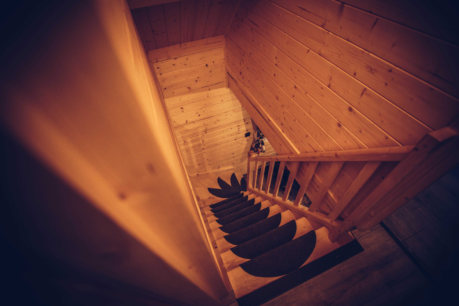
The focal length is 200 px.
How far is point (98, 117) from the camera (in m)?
0.63
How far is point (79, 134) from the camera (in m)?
0.60
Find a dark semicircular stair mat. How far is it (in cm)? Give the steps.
Location: (282, 258)
Opposite edges: (247, 272), (315, 242)
Span in pixels = sqrt((315 - 247)**2 + (272 - 242)**2) = 74 px
Actual span ~ 68.8 cm
Depth = focal length * actual span / span in pixels = 200 * 68.8 / 74 = 185.9 cm
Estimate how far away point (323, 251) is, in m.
1.88
